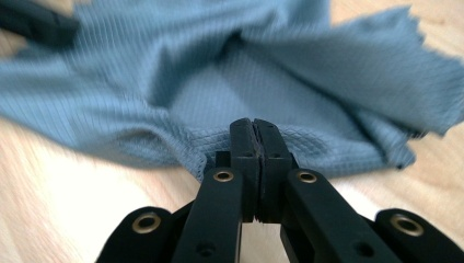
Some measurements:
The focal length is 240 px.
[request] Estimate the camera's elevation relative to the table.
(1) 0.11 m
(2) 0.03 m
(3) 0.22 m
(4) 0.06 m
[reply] 1
